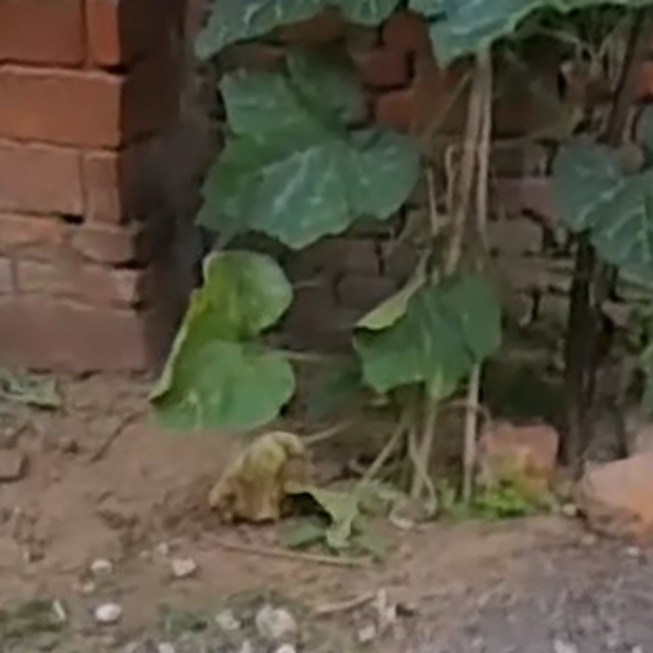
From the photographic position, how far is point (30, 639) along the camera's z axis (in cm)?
160.7

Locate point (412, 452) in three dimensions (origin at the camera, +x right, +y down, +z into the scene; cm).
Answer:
(12.2, 17.9, 189.1)

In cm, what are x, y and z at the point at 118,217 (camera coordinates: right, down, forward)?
(-35.0, -18.4, 223.9)

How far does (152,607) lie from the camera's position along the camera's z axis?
65.68 inches

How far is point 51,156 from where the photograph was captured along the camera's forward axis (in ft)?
7.44

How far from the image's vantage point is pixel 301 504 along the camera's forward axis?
1.82 meters

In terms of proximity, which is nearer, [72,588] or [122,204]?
[72,588]

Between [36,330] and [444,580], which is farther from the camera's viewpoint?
[36,330]

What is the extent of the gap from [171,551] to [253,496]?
13.5 cm

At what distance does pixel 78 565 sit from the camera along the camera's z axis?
5.837 ft

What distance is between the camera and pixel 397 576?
1721 millimetres

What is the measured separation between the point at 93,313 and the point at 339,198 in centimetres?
74.1

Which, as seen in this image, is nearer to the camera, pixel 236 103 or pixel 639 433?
pixel 236 103

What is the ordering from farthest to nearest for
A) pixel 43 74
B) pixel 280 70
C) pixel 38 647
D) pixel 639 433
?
pixel 43 74
pixel 639 433
pixel 280 70
pixel 38 647

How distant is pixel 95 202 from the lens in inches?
89.05

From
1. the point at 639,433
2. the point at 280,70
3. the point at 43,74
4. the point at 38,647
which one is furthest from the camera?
the point at 43,74

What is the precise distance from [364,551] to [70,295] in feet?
2.71

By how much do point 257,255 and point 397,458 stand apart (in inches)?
17.17

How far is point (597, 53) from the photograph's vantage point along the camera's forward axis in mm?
2142

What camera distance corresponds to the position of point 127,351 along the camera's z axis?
2.30 meters

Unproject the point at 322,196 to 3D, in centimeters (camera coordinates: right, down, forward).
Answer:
(-0.6, -16.5, 170.4)

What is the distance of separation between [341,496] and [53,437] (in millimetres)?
527

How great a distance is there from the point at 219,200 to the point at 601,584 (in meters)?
0.69
